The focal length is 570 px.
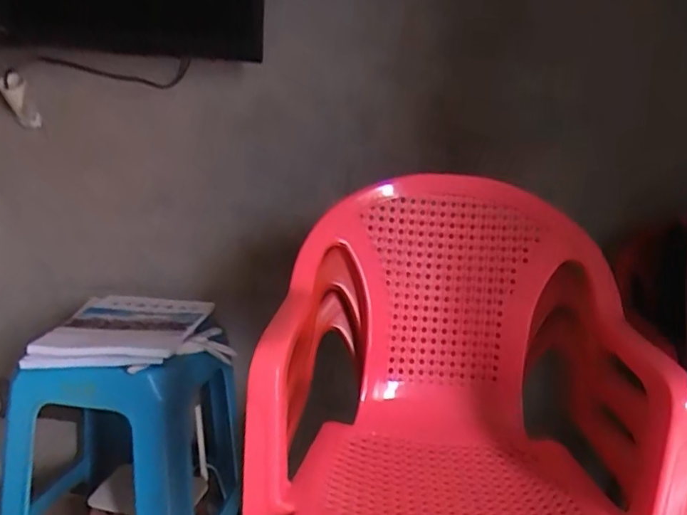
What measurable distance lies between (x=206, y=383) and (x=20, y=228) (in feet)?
1.677

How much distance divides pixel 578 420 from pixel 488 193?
0.340 metres

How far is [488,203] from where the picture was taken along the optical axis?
0.842 metres

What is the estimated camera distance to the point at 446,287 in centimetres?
86.2

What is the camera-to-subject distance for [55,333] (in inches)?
36.13

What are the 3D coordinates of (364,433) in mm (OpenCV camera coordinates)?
(30, 248, 799)

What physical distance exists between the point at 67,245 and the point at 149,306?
0.262 meters

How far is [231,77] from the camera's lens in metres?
1.159

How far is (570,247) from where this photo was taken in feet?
2.679

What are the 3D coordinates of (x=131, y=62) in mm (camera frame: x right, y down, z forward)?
(-426, -392, 1159)

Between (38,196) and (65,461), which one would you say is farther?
(65,461)

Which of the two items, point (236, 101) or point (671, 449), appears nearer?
point (671, 449)

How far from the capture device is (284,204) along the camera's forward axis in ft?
4.053

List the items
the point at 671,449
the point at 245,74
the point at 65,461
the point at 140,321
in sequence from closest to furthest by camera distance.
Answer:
1. the point at 671,449
2. the point at 140,321
3. the point at 245,74
4. the point at 65,461

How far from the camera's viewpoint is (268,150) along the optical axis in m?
1.212

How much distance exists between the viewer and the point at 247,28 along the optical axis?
1.106m

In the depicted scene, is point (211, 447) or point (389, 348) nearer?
point (389, 348)

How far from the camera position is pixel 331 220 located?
843 mm

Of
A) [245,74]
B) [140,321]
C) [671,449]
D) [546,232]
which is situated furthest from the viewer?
[245,74]

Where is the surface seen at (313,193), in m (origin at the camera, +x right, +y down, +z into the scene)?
(-0.064, -0.137, 1.226)

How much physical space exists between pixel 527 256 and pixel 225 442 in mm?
721

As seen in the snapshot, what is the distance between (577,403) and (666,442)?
18.5cm

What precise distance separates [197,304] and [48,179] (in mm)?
462
